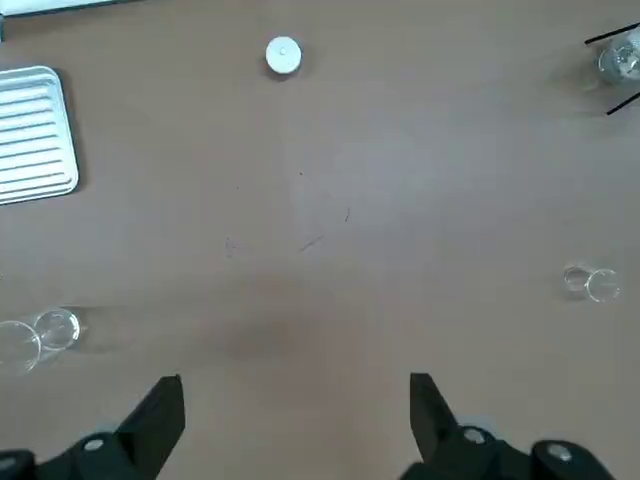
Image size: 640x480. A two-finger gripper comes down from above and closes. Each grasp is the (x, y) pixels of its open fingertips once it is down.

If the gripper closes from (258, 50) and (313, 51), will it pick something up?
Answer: Yes

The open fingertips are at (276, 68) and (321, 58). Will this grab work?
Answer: No

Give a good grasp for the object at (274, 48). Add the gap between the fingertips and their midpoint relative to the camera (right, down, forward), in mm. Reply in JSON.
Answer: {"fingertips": [[263, 67], [307, 57]], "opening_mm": 70, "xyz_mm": [-55, -276, 594]}

